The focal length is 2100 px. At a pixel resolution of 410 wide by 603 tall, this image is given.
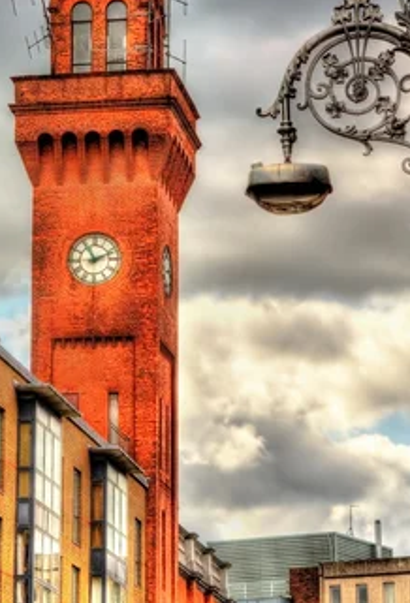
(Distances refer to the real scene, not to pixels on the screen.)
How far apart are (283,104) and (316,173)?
60.0 inches

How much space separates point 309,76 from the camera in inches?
814

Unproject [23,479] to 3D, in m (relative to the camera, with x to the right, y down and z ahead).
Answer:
(-5.76, 5.67, 66.69)

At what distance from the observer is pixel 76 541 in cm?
7332

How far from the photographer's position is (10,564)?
6495 cm

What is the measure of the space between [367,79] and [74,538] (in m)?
54.0

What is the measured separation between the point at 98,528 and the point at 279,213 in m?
56.4

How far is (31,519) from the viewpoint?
2610 inches

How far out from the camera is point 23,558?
66.0 m

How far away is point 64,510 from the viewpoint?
7146 cm

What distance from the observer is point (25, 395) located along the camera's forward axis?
67.4 meters

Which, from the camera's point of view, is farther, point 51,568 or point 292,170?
point 51,568

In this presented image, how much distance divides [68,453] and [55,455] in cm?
290

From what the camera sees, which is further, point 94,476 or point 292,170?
point 94,476

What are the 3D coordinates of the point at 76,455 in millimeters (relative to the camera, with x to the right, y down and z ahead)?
(-4561, 5458, 74414)

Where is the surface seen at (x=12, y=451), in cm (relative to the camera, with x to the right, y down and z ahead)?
(-606, 473, 6603)

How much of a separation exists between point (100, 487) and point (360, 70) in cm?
5699

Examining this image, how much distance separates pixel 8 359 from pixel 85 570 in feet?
38.0

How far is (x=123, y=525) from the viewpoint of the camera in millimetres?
78733

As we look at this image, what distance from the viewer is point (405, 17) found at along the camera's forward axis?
19.9 metres

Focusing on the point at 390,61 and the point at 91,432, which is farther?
the point at 91,432
